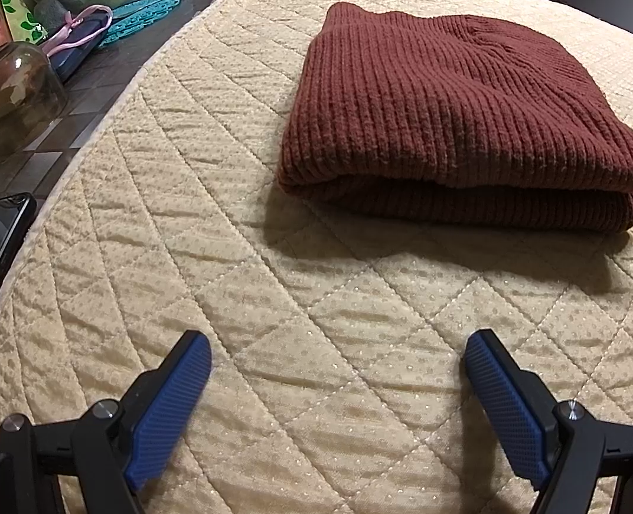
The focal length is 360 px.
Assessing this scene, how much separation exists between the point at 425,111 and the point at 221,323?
0.10m

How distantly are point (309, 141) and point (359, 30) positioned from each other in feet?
0.27

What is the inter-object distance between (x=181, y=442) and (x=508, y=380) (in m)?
0.10

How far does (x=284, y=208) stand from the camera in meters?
0.15

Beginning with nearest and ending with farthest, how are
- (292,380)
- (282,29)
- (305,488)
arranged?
(305,488)
(292,380)
(282,29)

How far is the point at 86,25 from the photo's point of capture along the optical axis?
11.96 inches

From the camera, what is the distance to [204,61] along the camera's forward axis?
0.814 feet

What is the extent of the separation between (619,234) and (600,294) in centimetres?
4.4

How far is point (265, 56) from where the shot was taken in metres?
0.24

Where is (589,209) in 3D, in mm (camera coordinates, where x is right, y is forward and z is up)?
(119, 124, 19)

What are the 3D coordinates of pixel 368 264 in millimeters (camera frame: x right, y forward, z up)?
(19, 135, -3)

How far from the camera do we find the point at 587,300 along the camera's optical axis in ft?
0.39

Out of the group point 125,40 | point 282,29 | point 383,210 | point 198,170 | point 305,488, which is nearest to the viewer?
point 305,488

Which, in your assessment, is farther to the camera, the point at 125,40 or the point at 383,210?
the point at 125,40

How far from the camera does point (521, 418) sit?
2.79 inches

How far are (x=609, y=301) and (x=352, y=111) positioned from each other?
0.438 feet

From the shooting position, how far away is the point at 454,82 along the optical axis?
131mm

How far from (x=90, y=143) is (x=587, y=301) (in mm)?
281

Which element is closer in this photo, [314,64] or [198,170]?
[314,64]

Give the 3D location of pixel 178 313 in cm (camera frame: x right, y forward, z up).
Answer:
(-5.1, 12.6, -2.1)

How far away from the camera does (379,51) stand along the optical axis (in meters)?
0.14

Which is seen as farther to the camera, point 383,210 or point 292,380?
point 383,210

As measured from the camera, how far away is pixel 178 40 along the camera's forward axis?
0.26 m
